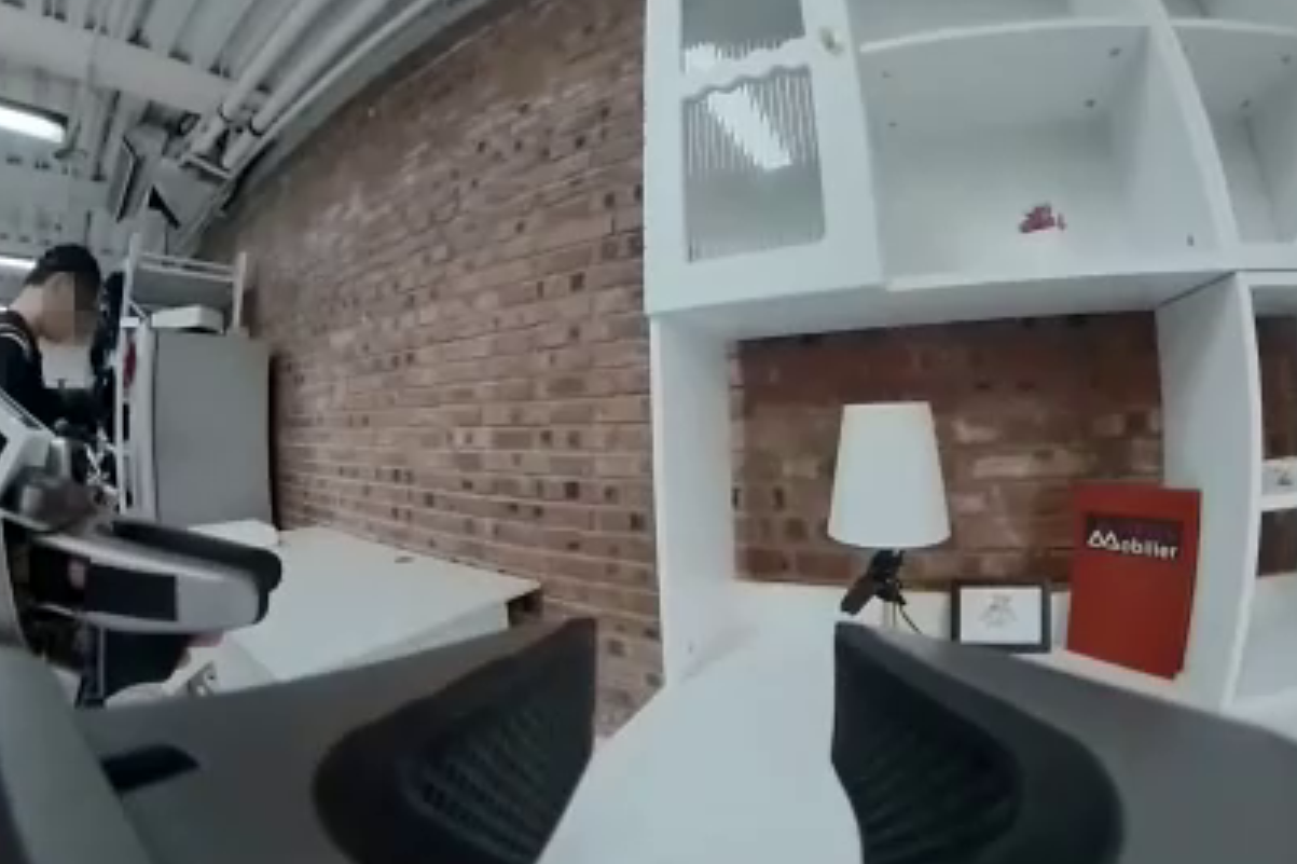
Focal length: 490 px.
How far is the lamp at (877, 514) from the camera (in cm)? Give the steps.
Real size ≈ 14.1 cm
Edge pixels: (832, 514), (946, 514)
Size in pixels = 946 - 832 = 114 px
Depth = focal length * real size / size in pixels = 490 * 14.1 / 114 = 60.6 cm
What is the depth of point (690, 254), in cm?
61.2
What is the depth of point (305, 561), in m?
1.141
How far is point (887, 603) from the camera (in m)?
0.612
